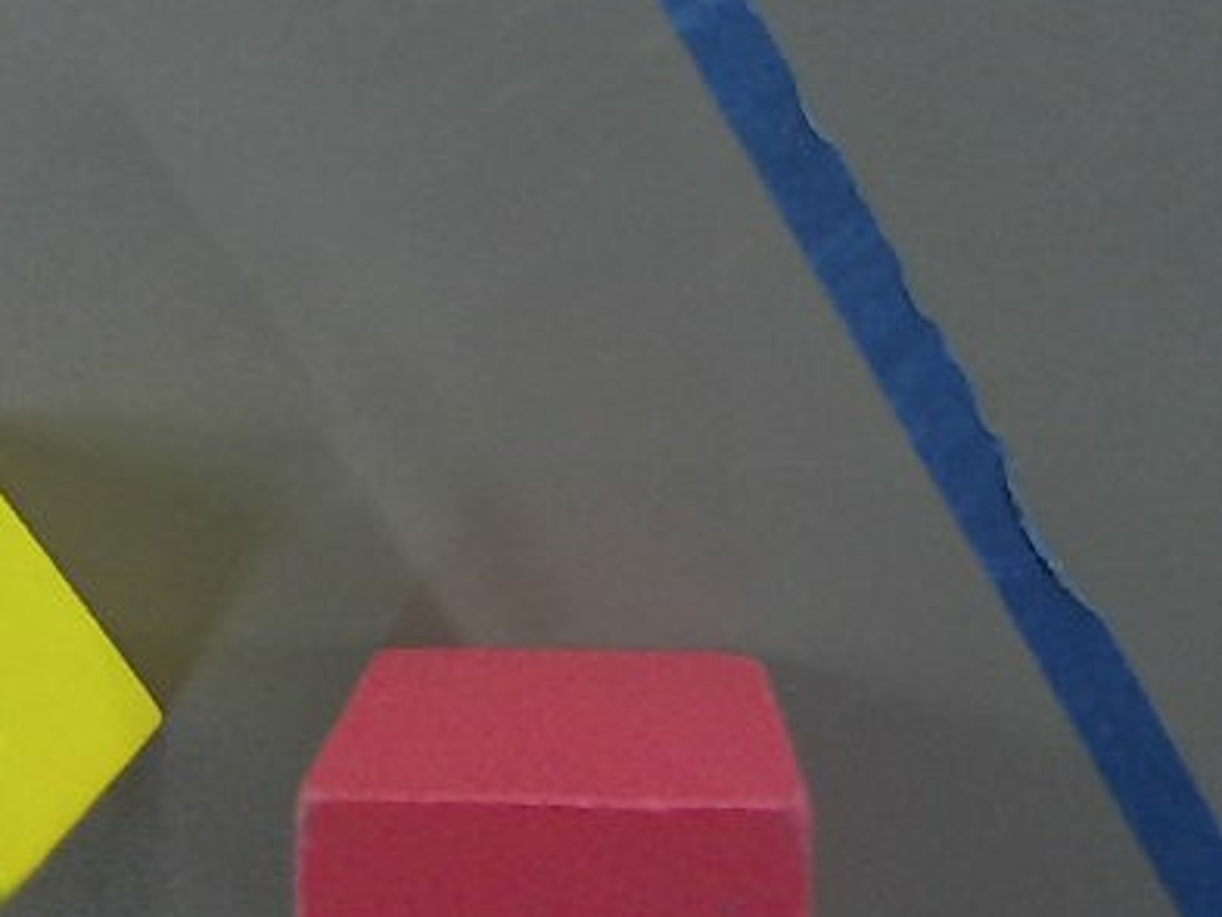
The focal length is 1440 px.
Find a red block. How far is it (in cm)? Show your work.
Location: (558, 843)
Opposite edges: (300, 864), (806, 864)
Apparent size = 806 − 300 = 506 px
Actual size ≈ 4.8 cm
Distance from the camera = focal length × actual size ÷ apparent size = 1440 × 4.8 ÷ 506 = 13.7 cm
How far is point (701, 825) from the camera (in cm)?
13.6
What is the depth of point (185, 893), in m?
0.191
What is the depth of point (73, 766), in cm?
16.2
